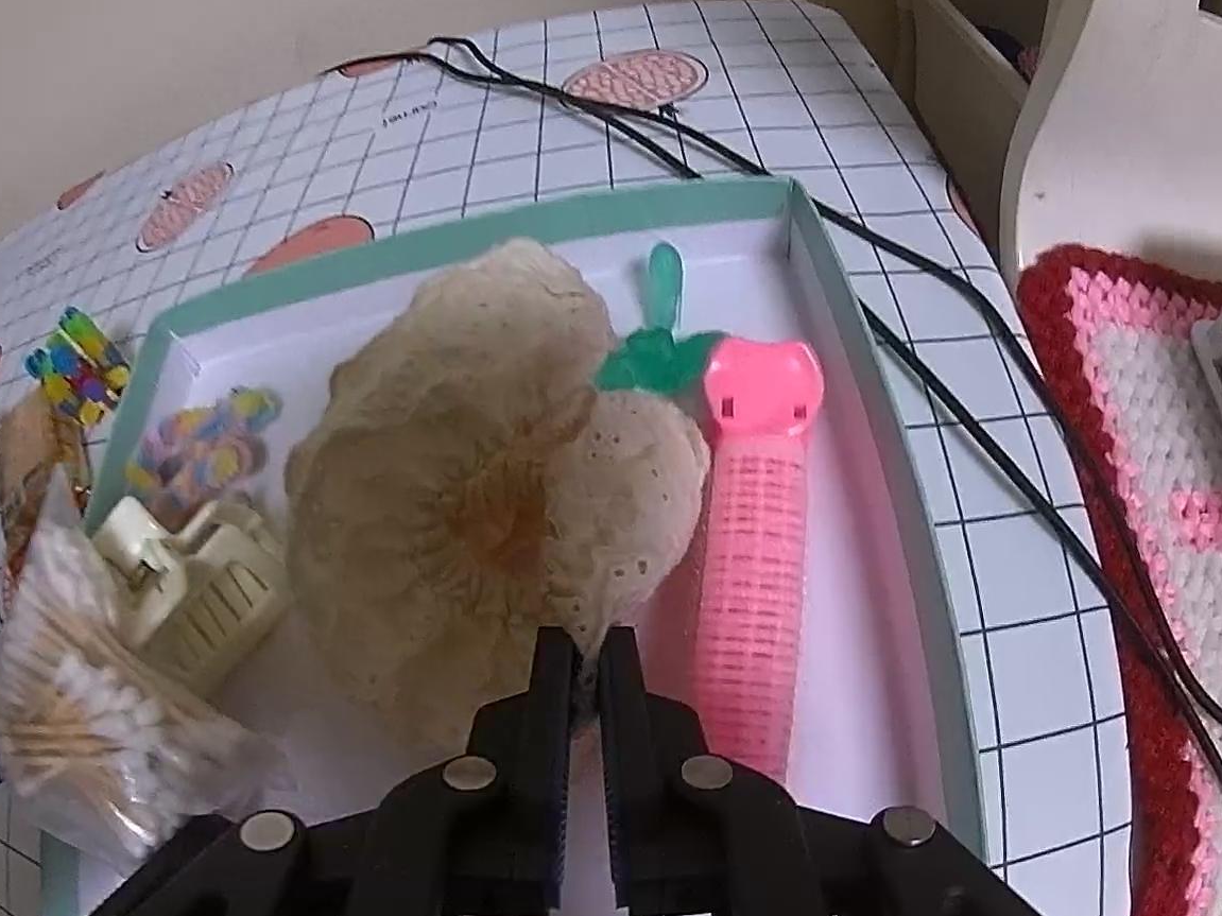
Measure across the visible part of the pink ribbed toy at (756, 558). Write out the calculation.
True span ≈ 2.0 cm
Endpoints: (704, 555), (804, 562)
Apparent span = √((804 − 704)² + (562 − 555)²) = 100 px
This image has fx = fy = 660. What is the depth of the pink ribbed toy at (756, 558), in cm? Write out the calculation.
Distance = focal length × true span ÷ apparent span = 660 × 2.0 ÷ 100 = 13.2 cm
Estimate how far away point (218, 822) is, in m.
0.101
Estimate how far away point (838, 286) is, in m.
0.152
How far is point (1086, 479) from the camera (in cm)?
14.3
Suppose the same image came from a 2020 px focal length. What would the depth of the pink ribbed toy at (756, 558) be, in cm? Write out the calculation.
Distance = focal length × true span ÷ apparent span = 2020 × 2.0 ÷ 100 = 40.4 cm
